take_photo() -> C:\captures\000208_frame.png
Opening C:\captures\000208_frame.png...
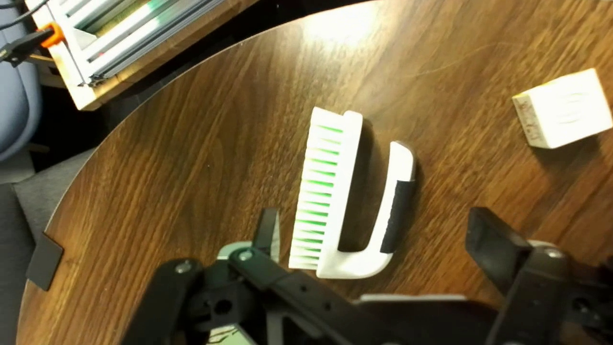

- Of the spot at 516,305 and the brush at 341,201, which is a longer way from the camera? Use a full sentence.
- Depth comparison of the spot at 516,305 and the brush at 341,201: the farther is the brush at 341,201.
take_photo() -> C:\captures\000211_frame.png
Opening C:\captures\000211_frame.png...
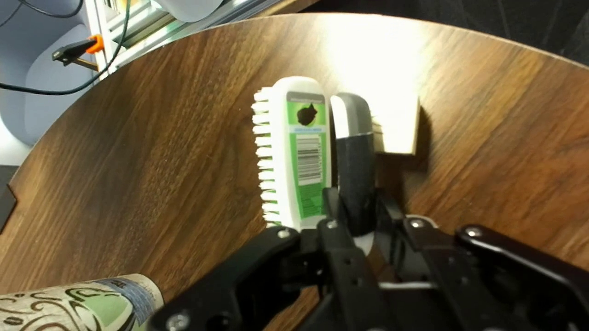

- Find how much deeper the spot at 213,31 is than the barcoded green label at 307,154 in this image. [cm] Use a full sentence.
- The distance from the camera to the spot at 213,31 exceeds that to the barcoded green label at 307,154 by 7.8cm.
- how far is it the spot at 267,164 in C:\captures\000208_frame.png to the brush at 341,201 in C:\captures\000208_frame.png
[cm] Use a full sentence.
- Between the spot at 267,164 in C:\captures\000208_frame.png and the brush at 341,201 in C:\captures\000208_frame.png, the distance is 7.2cm.
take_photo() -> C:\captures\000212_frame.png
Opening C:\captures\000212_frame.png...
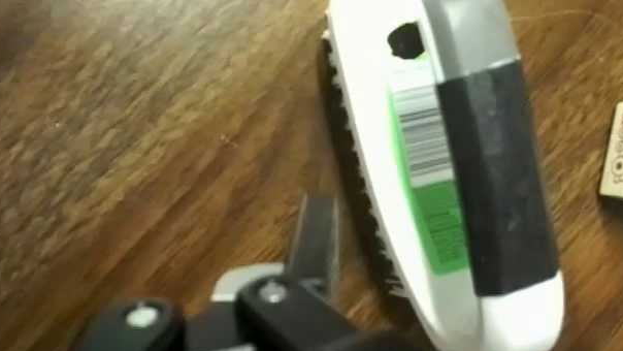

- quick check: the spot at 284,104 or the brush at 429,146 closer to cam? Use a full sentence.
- Of the spot at 284,104 and the brush at 429,146, the one in front from the camera's view is the brush at 429,146.
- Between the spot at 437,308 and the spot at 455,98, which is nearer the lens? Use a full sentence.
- In this photo, of the spot at 455,98 and the spot at 437,308, the one closer to the camera is the spot at 455,98.
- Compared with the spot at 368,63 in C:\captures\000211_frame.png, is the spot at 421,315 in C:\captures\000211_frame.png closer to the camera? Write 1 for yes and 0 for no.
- 1
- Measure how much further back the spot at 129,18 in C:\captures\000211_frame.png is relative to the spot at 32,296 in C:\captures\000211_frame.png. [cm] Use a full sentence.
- With the spot at 32,296 in C:\captures\000211_frame.png set to zero depth, the spot at 129,18 in C:\captures\000211_frame.png sits at 43.4cm.
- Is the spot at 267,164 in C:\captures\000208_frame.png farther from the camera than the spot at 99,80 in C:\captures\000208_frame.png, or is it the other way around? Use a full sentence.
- Checking the spot at 267,164 in C:\captures\000208_frame.png against the spot at 99,80 in C:\captures\000208_frame.png, the farther from the camera turns out to be the spot at 99,80 in C:\captures\000208_frame.png.
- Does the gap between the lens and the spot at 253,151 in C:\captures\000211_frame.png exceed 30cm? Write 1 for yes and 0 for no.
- 0
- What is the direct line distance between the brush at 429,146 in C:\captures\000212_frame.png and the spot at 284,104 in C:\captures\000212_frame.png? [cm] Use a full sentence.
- The spot at 284,104 in C:\captures\000212_frame.png lies at a distance from the brush at 429,146 in C:\captures\000212_frame.png of about 5.1cm.
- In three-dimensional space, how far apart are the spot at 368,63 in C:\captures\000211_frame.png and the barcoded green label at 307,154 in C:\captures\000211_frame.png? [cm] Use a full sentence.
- From the spot at 368,63 in C:\captures\000211_frame.png to the barcoded green label at 307,154 in C:\captures\000211_frame.png it is 7.4cm.
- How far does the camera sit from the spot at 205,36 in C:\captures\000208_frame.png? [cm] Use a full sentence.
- The camera depth at the spot at 205,36 in C:\captures\000208_frame.png is 57.6cm.
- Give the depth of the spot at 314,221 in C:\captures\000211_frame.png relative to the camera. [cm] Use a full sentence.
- From where the picture was taken, the spot at 314,221 in C:\captures\000211_frame.png is about 17.5cm away.
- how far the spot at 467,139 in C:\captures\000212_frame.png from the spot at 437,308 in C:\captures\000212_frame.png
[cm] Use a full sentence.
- Measured point to point, the spot at 467,139 in C:\captures\000212_frame.png and the spot at 437,308 in C:\captures\000212_frame.png are 4.9cm apart.
